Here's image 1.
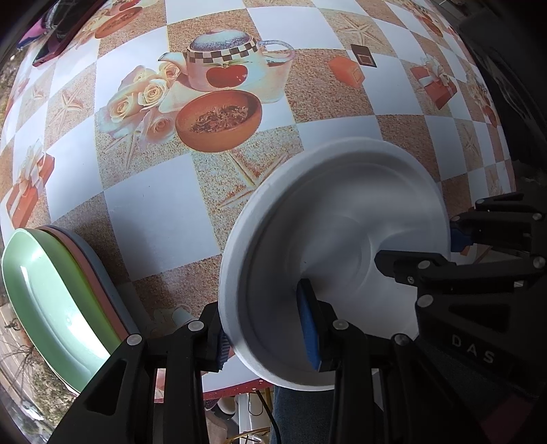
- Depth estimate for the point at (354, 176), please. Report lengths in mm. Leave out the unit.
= 97
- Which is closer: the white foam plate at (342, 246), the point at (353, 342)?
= point at (353, 342)
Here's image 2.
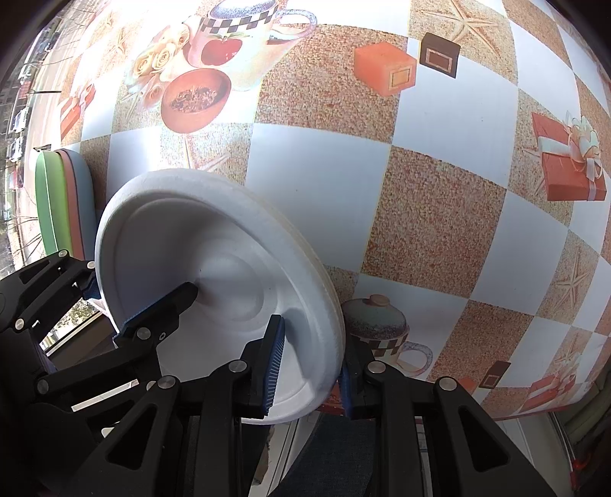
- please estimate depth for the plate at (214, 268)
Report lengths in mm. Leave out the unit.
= 144
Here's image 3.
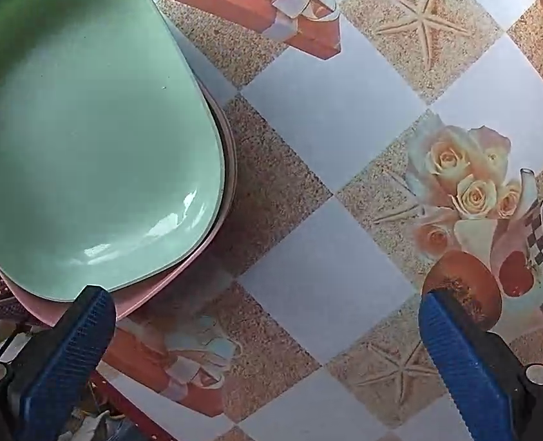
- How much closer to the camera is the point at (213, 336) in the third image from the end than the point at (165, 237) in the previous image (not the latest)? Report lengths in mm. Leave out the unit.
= 51
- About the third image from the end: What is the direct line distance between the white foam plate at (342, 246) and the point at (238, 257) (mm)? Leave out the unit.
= 68
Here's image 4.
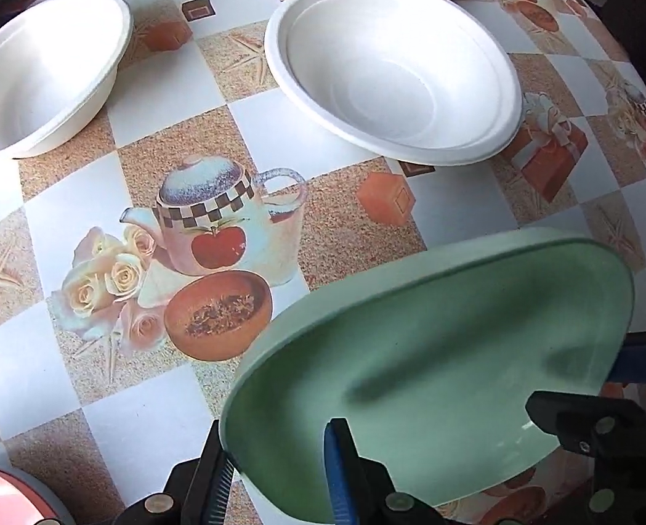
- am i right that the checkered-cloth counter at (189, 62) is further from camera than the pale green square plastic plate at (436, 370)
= yes
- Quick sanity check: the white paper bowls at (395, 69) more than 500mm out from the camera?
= no
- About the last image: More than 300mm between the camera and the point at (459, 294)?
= no
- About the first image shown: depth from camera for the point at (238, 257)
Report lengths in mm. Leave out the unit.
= 81
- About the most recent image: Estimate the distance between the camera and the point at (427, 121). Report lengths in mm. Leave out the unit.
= 254
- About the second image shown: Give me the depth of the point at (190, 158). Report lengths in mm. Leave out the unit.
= 155
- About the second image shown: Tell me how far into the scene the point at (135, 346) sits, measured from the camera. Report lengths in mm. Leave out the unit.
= 95
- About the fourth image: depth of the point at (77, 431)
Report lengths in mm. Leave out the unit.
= 184
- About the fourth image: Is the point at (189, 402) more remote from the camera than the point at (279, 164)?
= no
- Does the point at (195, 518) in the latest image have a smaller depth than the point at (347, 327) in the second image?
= yes
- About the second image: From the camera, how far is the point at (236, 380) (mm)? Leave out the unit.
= 71
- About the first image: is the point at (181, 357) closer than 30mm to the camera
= no
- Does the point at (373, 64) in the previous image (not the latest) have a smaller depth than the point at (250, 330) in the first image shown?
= no
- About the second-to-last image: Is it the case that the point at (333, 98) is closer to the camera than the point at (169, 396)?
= yes
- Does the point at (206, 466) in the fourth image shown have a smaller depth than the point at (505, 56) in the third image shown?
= yes
